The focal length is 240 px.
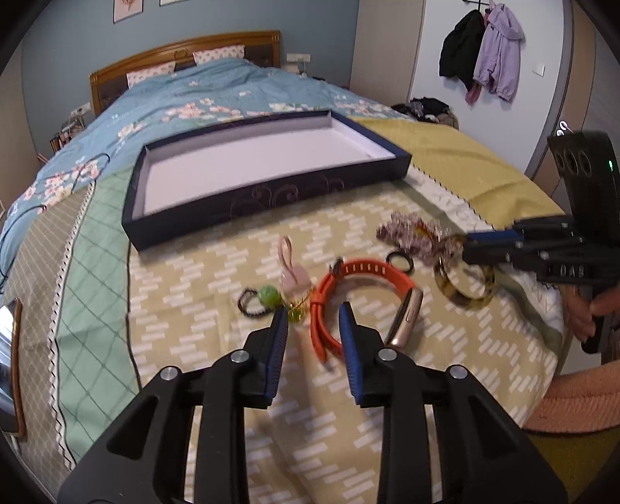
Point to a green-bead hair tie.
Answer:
(269, 297)

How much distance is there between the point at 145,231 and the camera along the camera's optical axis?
15.3 cm

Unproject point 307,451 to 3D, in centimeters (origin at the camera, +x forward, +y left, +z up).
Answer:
(8.5, 0.2, -9.8)

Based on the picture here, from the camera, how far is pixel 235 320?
13.3 cm

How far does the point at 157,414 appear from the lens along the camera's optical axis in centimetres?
4.6

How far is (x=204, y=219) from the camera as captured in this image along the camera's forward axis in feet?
0.581

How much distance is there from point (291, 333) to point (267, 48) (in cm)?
239.8

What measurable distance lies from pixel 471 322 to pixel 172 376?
179mm

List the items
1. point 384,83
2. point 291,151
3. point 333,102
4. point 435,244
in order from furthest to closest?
point 384,83
point 333,102
point 291,151
point 435,244

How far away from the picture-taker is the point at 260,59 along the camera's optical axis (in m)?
1.607

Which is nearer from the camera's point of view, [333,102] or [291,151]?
[291,151]

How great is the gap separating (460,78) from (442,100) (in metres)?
0.363

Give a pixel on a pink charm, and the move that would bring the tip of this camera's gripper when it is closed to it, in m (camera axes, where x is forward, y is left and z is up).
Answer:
(295,279), offset (0.027, 0.011, 0.015)

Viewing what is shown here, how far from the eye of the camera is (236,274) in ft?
0.513

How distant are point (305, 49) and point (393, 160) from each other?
97.38 inches

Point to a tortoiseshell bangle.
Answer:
[465, 301]

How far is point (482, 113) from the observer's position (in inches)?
44.66

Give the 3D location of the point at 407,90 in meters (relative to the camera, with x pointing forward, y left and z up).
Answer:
(1.634, -0.838, 1.405)

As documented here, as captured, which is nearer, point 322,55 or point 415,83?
point 415,83

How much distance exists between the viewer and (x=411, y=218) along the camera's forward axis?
0.210m

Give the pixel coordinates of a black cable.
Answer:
(108, 156)

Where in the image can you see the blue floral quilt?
[202,105]

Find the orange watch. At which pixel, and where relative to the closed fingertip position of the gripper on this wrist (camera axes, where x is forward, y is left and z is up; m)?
[372, 271], offset (0.031, -0.042, 0.020)
